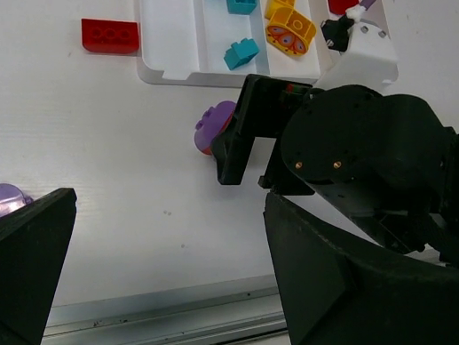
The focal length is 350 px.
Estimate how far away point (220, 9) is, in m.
0.464
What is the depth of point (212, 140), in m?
0.374
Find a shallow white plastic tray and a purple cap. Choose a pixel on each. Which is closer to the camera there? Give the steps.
Shallow white plastic tray: at (188, 29), depth ~ 44.4 cm
Purple cap: at (212, 123), depth ~ 39.7 cm
Compare the depths: 39.7 < 44.4
Closer to the camera: purple cap
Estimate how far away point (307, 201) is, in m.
0.448
